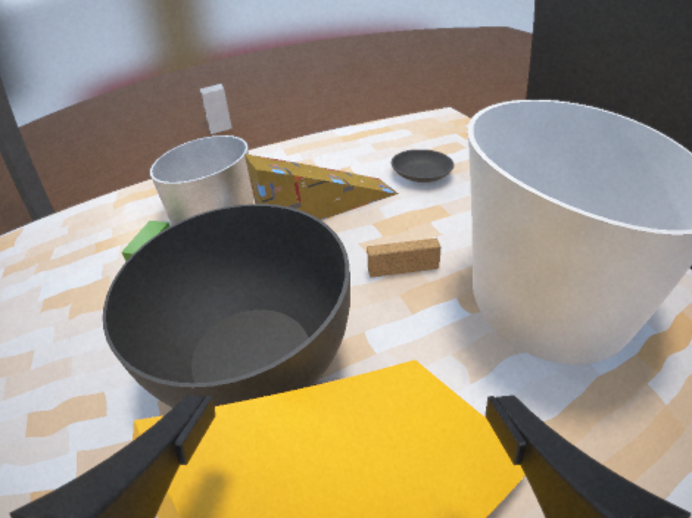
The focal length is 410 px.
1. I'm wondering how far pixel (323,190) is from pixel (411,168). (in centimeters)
14
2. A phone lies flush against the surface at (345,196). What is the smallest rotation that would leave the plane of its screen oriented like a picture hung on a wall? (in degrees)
0
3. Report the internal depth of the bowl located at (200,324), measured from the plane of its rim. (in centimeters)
8
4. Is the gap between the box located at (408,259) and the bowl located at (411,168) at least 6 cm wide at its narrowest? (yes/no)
Yes.
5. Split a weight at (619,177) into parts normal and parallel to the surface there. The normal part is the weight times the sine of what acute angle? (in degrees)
8
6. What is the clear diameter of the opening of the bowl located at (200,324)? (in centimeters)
16
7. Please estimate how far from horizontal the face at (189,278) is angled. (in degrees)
69
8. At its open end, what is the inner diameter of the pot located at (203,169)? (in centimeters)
11
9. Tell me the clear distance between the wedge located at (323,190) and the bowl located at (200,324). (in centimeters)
7
